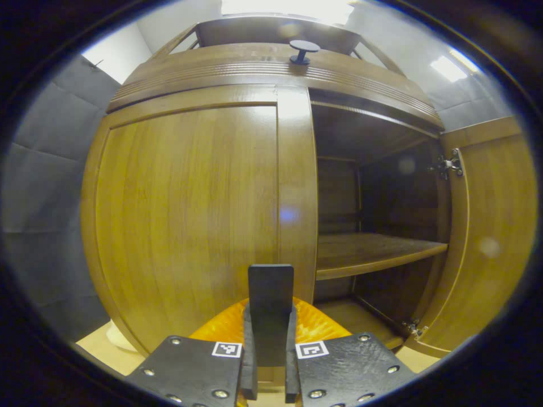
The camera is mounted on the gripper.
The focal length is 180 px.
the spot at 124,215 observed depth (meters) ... 0.16
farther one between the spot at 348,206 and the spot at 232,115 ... spot at 348,206
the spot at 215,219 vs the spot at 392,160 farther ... spot at 392,160
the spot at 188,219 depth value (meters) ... 0.16
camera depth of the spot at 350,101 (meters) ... 0.20
